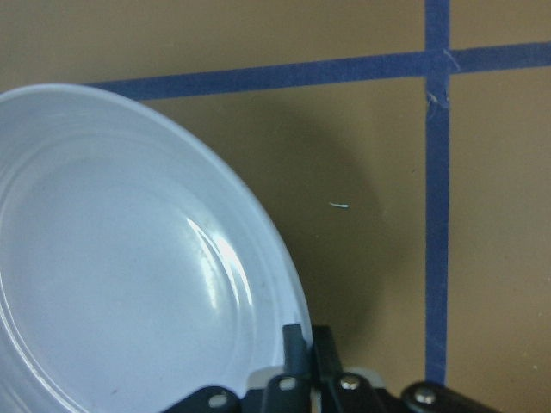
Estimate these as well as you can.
Q: What's the camera depth reading for the point at (84, 76) (centimetres)? Tell me briefly.
A: 18.8 centimetres, roughly.
Q: What's the camera depth reading for the point at (337, 50) (centimetres)? Tell me briefly.
A: 17.2 centimetres, roughly.
Q: What's the camera depth reading for the point at (217, 58) (centimetres)? Tell me briefly.
A: 17.9 centimetres, roughly.
